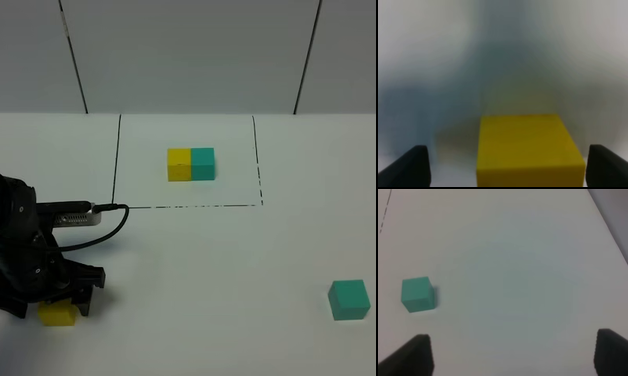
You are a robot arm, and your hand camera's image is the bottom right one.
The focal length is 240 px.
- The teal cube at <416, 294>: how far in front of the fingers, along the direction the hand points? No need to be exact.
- 25 centimeters in the pointing direction.
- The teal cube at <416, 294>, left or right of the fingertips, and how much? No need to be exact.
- From here, 13 centimeters to the left.
